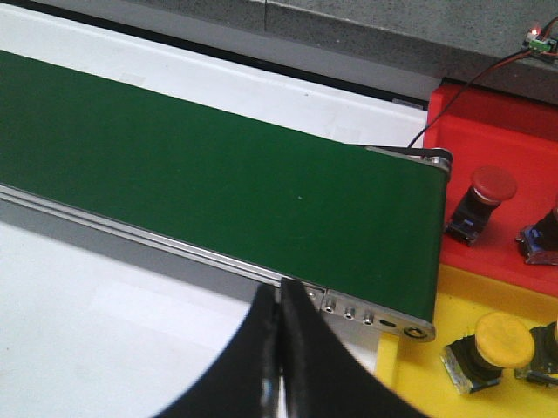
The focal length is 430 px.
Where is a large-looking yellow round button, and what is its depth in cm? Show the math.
Position in the image: (504, 341)
Edge pixels: (475, 340), (533, 340)
Span in the image = 533 - 475 = 58 px
Actual span: about 3.7 cm
Distance from the camera = focal length * actual span / span in the image = 430 * 3.7 / 58 = 27.4 cm
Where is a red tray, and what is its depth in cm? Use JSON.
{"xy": [489, 128], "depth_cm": 52.0}
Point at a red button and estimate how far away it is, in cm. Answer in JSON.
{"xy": [493, 182], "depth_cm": 36.8}
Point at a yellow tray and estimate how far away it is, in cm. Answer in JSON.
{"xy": [411, 369], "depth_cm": 34.6}
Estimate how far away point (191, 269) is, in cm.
39.0
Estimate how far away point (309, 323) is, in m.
0.09
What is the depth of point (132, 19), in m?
0.59
